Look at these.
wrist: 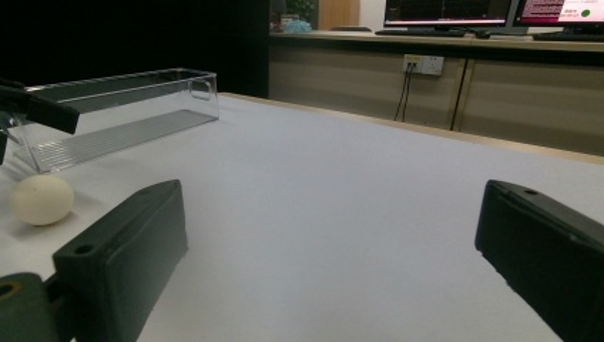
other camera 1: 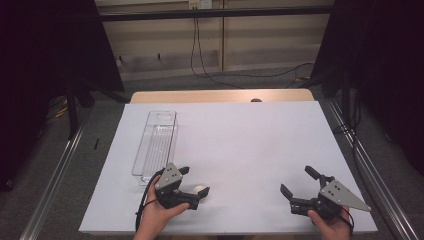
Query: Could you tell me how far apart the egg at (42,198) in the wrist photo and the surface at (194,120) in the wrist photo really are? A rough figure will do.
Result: about 261 mm
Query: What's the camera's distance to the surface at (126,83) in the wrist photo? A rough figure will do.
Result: about 444 mm
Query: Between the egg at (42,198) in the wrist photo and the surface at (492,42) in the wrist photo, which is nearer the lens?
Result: the egg at (42,198) in the wrist photo
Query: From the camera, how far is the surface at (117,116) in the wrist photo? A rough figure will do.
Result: about 372 mm
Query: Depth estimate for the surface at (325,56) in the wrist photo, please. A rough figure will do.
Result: about 1680 mm
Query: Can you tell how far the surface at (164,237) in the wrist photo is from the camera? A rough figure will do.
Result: about 79 mm
